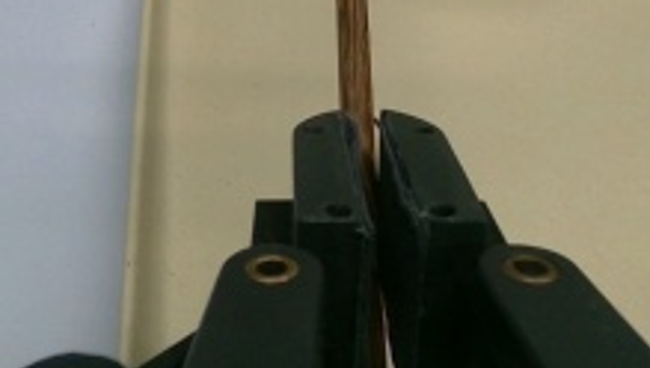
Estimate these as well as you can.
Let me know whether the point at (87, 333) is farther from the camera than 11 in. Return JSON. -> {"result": false}
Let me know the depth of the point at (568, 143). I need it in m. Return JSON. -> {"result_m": 0.207}
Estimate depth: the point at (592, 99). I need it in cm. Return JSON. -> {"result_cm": 22.0}
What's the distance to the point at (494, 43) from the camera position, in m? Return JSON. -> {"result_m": 0.225}
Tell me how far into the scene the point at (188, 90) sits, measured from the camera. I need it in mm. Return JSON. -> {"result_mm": 188}
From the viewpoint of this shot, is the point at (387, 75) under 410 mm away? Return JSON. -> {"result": true}
